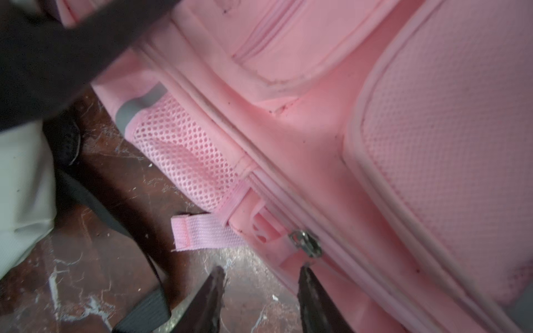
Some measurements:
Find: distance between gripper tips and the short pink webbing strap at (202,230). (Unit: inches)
around 2.8in
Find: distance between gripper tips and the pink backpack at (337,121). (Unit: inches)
around 3.1in
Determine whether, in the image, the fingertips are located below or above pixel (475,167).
below
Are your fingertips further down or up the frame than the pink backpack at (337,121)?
down
